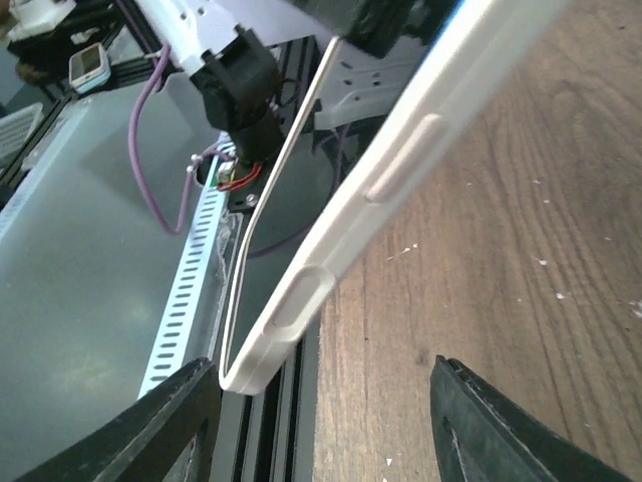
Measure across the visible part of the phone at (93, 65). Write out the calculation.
Real span ~ 8.8 cm
Edge pixels: (69, 77), (108, 59)
Apparent span = sqrt((108 - 69)**2 + (77 - 59)**2) = 43 px
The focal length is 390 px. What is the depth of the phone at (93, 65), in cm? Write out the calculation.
Distance = focal length * real span / apparent span = 390 * 8.8 / 43 = 79.8 cm
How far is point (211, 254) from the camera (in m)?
0.44
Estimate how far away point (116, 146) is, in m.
0.65
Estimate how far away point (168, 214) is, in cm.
51.0
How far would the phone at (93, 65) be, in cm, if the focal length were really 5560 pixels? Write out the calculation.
Distance = focal length * real span / apparent span = 5560 * 8.8 / 43 = 1137.9 cm
